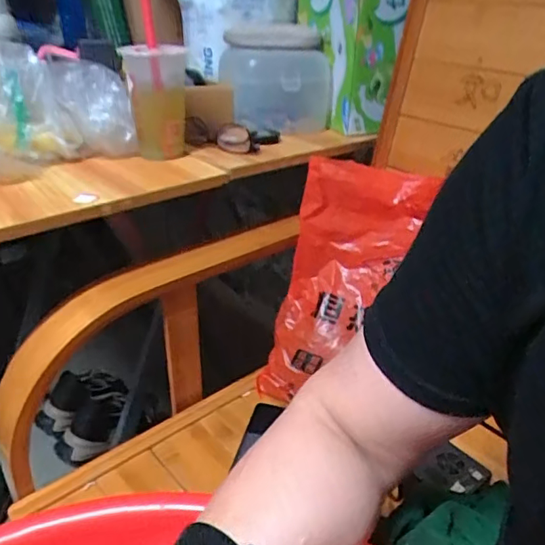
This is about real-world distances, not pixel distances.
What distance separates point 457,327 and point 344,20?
62.3 cm

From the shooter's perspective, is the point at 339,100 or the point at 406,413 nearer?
the point at 406,413

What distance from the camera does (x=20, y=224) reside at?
509 mm

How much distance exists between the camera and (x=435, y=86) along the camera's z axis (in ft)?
2.282

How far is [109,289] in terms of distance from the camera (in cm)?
60.0

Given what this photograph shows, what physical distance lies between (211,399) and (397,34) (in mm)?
594

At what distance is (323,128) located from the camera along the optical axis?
845mm

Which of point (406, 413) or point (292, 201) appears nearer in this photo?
point (406, 413)

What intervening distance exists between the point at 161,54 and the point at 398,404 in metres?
0.521

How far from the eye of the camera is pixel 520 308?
245 millimetres

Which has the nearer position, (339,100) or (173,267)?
(173,267)

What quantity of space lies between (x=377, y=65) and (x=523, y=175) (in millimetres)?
587

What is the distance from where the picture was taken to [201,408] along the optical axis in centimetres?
71.6

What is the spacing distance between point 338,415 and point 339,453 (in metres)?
0.024

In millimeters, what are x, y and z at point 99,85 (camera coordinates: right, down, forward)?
(-216, -234, 649)

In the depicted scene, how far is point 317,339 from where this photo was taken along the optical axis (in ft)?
2.343

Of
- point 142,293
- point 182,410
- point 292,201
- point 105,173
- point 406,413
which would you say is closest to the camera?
point 406,413

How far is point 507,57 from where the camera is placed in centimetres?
63.8

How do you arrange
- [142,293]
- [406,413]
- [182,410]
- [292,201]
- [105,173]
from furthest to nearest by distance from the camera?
[292,201] > [182,410] > [105,173] > [142,293] > [406,413]

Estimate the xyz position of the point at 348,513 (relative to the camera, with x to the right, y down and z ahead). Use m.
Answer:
(0.047, 0.148, 0.319)

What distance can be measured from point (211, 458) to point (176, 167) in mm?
371

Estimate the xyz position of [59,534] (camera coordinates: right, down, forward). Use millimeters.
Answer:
(-153, 188, 374)

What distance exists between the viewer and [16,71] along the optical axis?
0.643 metres
